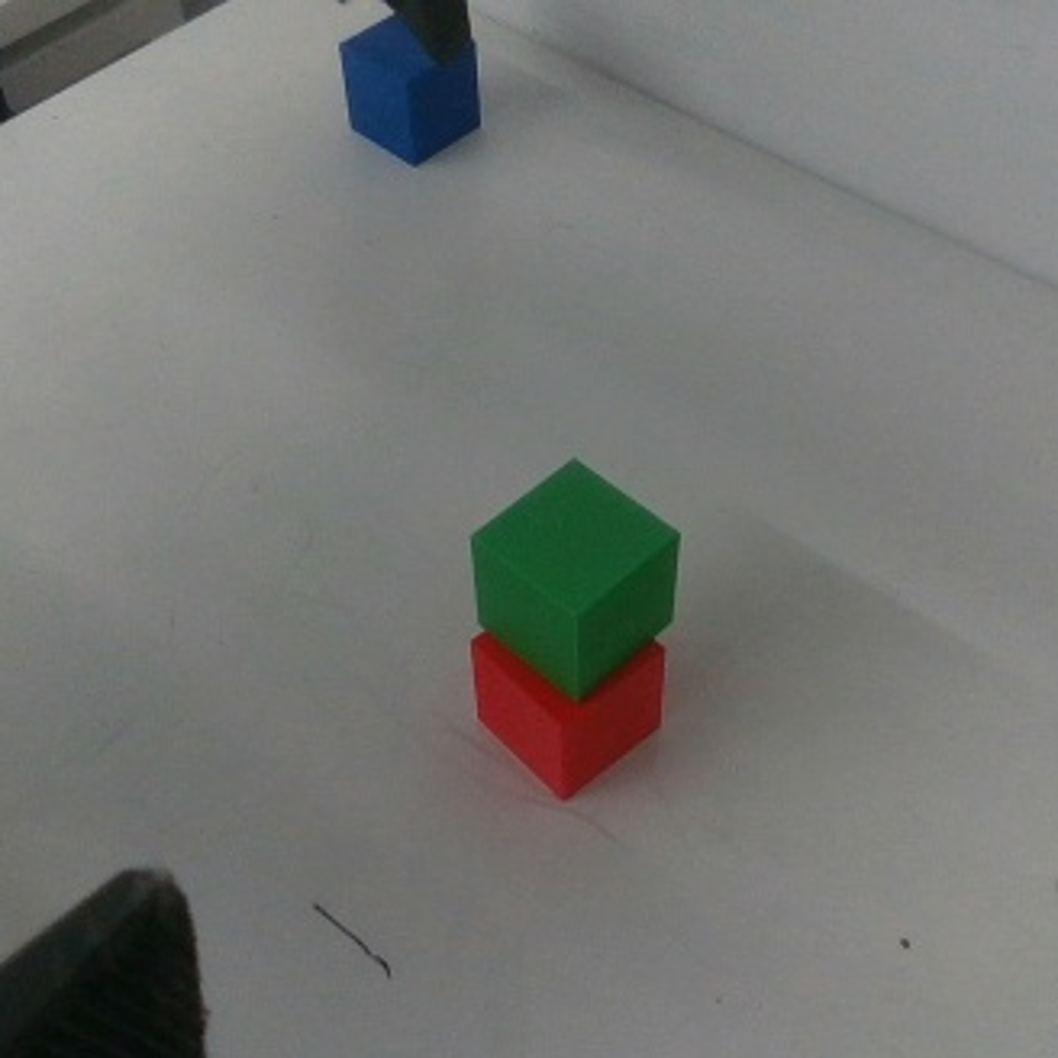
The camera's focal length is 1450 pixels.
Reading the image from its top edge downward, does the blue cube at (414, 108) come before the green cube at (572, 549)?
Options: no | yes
yes
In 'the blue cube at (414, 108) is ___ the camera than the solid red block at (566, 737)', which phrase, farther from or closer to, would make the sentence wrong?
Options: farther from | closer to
closer to
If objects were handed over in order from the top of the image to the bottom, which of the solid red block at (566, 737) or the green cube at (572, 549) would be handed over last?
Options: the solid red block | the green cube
the solid red block
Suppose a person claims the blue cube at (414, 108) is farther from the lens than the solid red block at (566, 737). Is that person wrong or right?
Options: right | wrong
right
